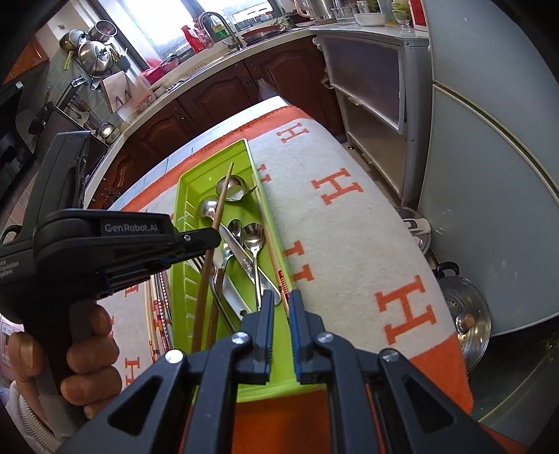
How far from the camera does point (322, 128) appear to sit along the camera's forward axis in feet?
1.035

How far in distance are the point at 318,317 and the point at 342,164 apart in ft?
0.677

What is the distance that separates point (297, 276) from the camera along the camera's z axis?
0.649 feet

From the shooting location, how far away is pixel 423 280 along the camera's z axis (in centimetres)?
15.1

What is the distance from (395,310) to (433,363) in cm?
5.8

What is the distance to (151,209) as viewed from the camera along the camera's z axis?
0.378 m

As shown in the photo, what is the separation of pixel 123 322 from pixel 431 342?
0.404m

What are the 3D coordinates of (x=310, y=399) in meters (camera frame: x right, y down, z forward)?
(0.025, 0.129, 0.138)

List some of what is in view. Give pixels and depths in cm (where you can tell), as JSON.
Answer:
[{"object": "steel pot", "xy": [464, 310]}, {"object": "tray", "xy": [185, 189], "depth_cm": 28.9}]

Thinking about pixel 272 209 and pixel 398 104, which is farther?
pixel 398 104

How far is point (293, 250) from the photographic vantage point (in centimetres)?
21.3

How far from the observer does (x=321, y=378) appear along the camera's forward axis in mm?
67

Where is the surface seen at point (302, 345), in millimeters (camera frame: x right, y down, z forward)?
(8, 41, 76)

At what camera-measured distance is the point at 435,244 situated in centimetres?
64.0

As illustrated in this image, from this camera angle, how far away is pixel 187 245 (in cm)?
14.8

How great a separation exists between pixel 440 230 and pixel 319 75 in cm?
90.9

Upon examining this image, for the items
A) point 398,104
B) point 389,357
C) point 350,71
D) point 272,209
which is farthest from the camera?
point 350,71

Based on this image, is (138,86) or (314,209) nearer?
(314,209)
